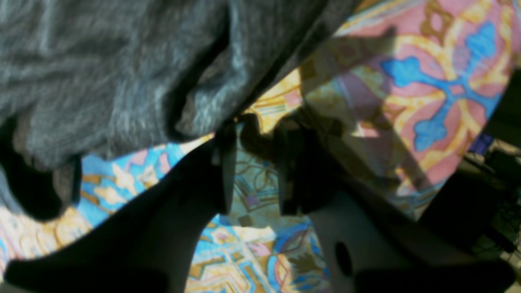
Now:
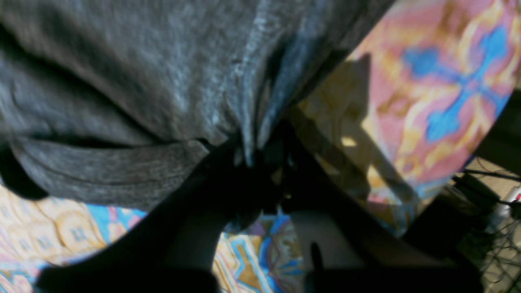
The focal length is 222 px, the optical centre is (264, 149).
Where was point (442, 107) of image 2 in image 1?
[428, 115]
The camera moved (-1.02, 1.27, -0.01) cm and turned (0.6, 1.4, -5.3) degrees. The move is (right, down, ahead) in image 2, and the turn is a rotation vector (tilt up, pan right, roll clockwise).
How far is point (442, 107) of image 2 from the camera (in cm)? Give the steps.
Same point in image 1: (428, 115)
Lens distortion: small
Corrected for the turn = (428, 115) rotated by (-0.6, -1.4, 5.3) degrees = (422, 133)
Disparity in y = 133 - 107 = 26 px
Pixels from centre = 133 - 149 = -16 px
Depth = (focal length * move down - pixels from centre * move ahead) / disparity = (222 * 1.27 - (-16) * (-0.01)) / 26 = (281.94 - 0.16) / 26 = 281.78 / 26 = 10.8 cm
